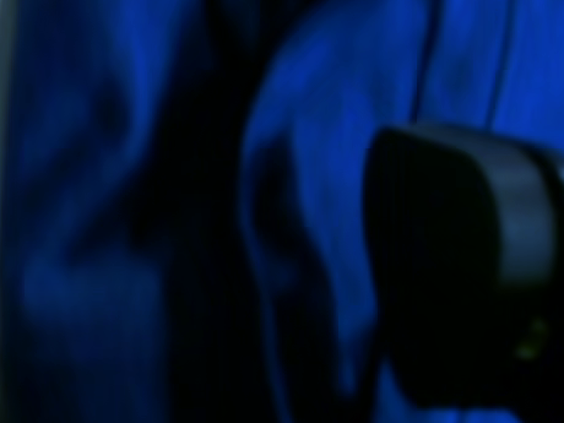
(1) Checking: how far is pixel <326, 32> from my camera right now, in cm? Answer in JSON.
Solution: {"estimate_cm": 11.6}
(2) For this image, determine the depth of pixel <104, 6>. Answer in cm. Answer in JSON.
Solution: {"estimate_cm": 9.5}
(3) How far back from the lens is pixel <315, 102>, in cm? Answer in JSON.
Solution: {"estimate_cm": 11.4}
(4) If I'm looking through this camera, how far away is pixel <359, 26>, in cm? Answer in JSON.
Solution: {"estimate_cm": 11.9}
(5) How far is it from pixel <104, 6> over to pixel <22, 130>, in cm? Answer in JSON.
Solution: {"estimate_cm": 2.6}
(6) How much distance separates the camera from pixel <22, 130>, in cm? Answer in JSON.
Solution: {"estimate_cm": 10.5}
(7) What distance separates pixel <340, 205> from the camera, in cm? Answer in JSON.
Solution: {"estimate_cm": 11.4}
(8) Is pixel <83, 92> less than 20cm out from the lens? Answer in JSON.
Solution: {"estimate": true}
